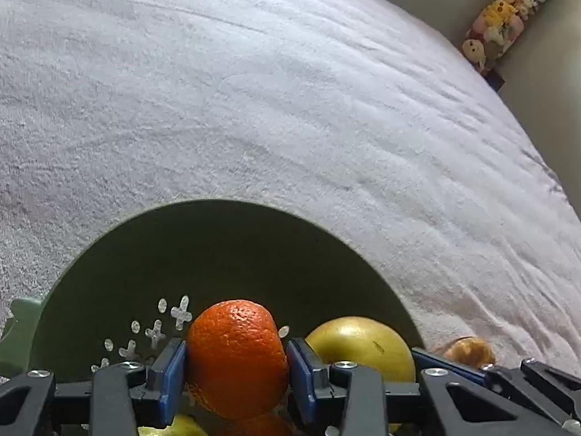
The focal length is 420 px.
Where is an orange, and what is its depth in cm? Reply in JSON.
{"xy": [237, 369], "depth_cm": 13.2}
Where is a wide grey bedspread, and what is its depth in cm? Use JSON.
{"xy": [20, 69], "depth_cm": 33.6}
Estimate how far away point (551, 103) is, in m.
1.666
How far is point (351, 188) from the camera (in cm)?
42.0
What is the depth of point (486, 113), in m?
0.924
